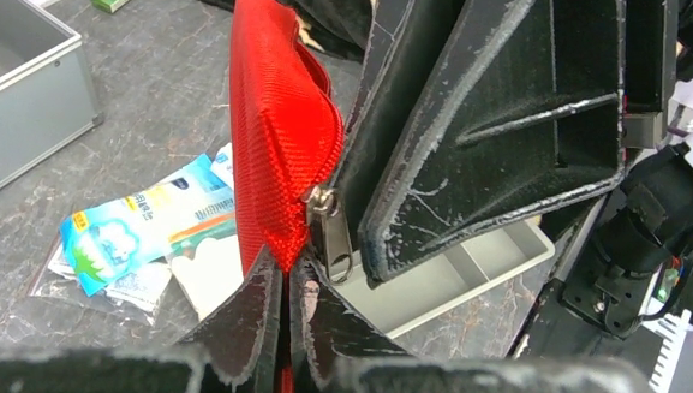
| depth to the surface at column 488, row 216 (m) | 0.132 |
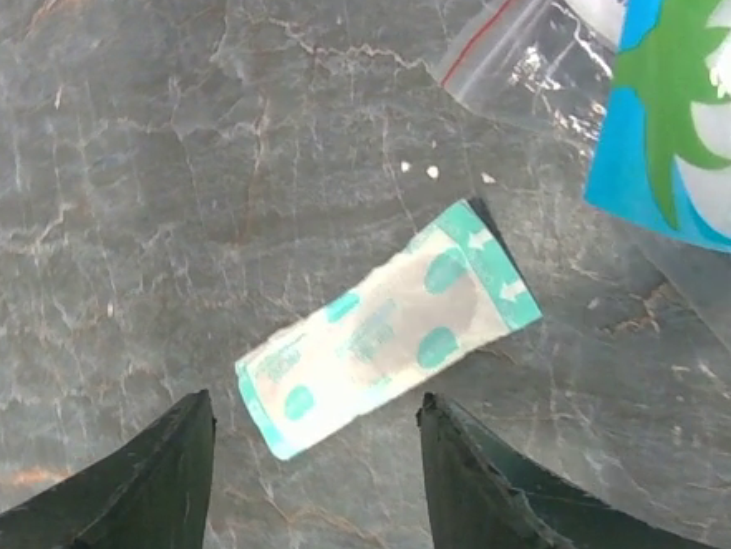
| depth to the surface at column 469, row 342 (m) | 0.172 |
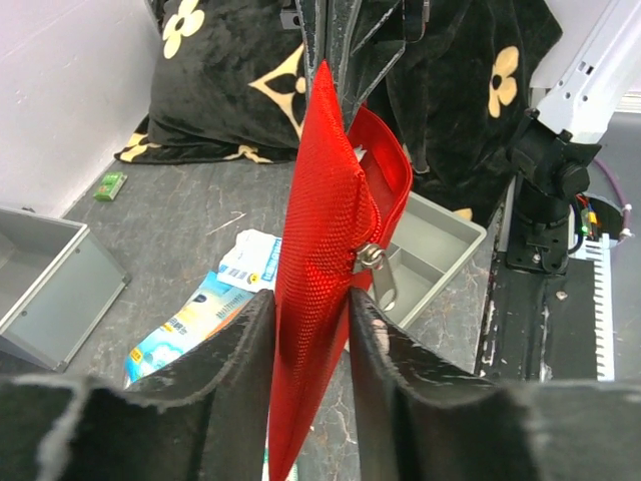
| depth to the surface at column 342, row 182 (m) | 0.120 |
